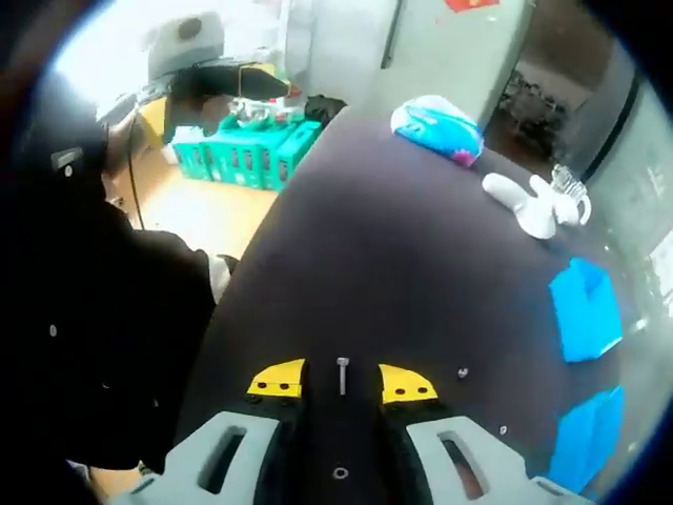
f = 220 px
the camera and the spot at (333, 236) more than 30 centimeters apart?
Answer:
No.
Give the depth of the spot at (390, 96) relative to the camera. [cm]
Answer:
Roughly 117.2 centimeters.
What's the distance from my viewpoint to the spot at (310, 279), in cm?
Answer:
Roughly 16.6 centimeters.
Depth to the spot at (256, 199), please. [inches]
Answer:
Roughly 46.1 inches.
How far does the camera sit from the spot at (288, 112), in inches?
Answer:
Roughly 43.5 inches.
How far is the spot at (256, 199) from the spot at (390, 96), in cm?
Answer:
Roughly 109.7 centimeters.
